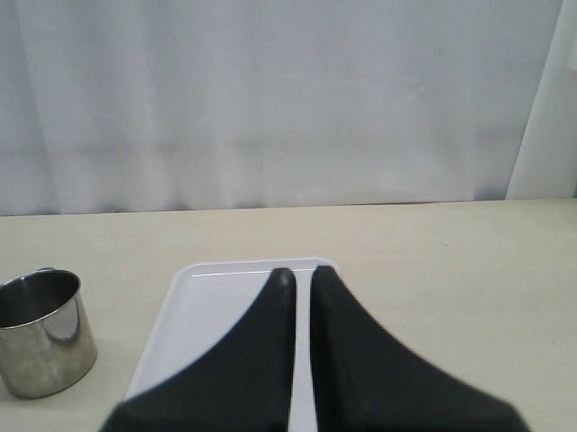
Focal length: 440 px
Which of pixel (x=90, y=262) or pixel (x=288, y=175) is the shorter distance from the camera? Answer in a sentence. Pixel (x=90, y=262) sits closer.
Given 400 mm, is pixel (x=380, y=116) nearer the camera than that? (yes/no) No.
Less than 400 mm from the camera: is that where pixel (x=115, y=239) is? (yes/no) No.
I want to know how far pixel (x=268, y=91) is from the camera. (in mm) Tell me briefly. 655 mm, roughly.
the depth at pixel (x=326, y=99), in mm? Tell me briefly. Roughly 661 mm from the viewpoint.
Depth to pixel (x=51, y=16), please. (in mm) Answer in a sentence. The camera is 610 mm from pixel (x=51, y=16).
